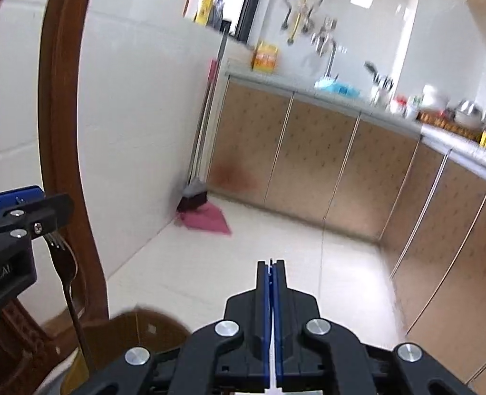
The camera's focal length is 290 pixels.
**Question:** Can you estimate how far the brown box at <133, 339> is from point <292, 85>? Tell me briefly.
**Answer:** Approximately 155.7 cm.

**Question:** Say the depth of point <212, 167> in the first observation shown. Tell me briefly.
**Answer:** Approximately 186.8 cm.

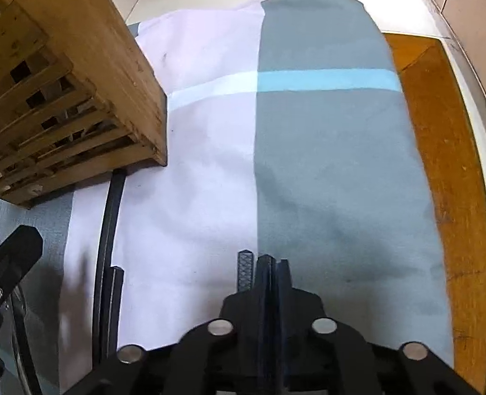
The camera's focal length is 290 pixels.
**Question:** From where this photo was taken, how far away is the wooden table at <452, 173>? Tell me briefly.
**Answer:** It's 13.6 cm away.

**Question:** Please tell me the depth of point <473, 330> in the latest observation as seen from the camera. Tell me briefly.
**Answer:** Estimated at 10.5 cm.

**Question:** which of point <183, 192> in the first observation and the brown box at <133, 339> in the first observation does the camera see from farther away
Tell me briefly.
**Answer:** Point <183, 192> in the first observation is the more distant one.

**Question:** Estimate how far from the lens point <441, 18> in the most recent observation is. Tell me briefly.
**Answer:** About 67.1 cm from the camera.

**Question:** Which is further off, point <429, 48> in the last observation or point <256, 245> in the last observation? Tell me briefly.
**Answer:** Point <429, 48> in the last observation, I'd say.

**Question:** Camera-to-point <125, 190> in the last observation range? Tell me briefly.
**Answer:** Roughly 17.2 cm.

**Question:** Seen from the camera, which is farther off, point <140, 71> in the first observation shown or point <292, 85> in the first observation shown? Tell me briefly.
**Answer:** It's point <292, 85> in the first observation shown.

